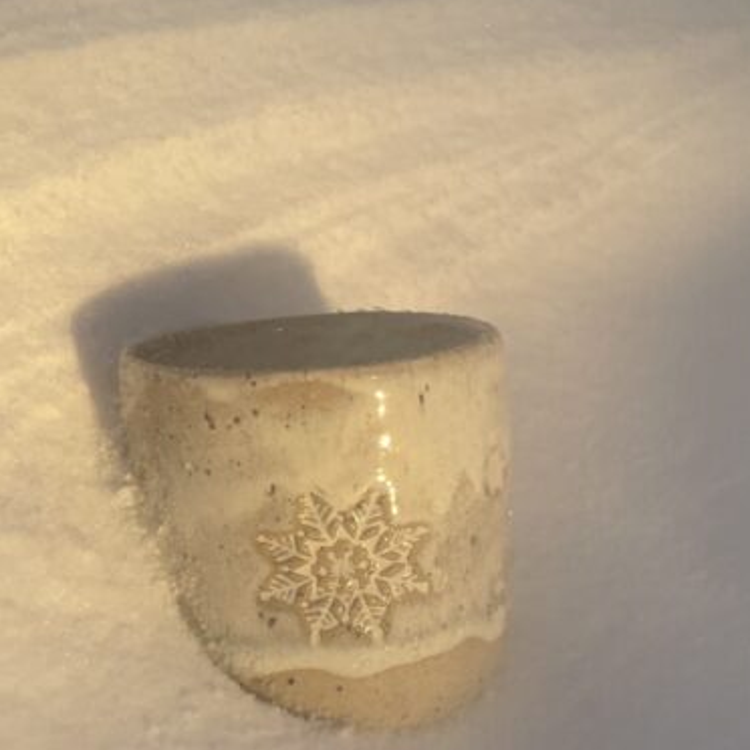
Prompt: Wider than 5.7 inches? I mean the handmade pottery cup.
Response: no

Prompt: what depth is the handmade pottery cup at
Response: roughly 20.9 inches

Prompt: Report the depth value at the mug rim.
Response: roughly 22.6 inches

